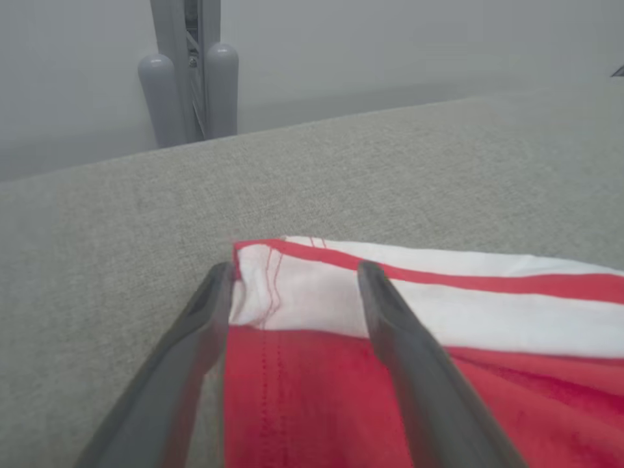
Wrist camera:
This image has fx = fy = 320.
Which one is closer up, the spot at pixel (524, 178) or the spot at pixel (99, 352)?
the spot at pixel (99, 352)
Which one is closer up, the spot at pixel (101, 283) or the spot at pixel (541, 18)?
the spot at pixel (101, 283)
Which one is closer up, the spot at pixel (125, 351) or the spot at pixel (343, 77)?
the spot at pixel (125, 351)
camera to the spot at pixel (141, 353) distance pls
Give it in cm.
9.5 centimeters
